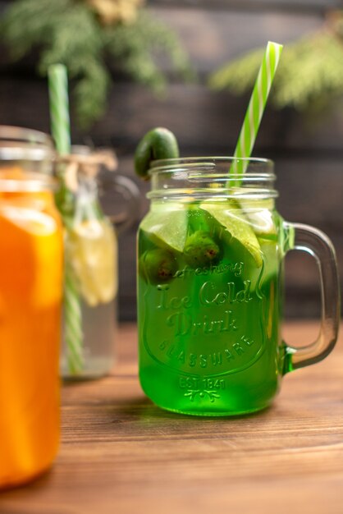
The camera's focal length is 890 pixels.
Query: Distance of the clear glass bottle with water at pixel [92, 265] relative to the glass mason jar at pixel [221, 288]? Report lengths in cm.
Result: 11.9
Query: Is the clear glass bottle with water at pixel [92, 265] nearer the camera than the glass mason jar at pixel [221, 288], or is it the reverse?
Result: glass mason jar
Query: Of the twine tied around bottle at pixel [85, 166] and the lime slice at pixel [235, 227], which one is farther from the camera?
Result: twine tied around bottle
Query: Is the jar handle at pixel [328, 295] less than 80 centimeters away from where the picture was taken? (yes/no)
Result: Yes.
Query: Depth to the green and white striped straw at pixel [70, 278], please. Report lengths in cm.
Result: 54.4
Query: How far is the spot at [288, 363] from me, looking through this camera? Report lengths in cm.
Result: 48.1
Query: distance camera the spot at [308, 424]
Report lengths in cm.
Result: 45.2
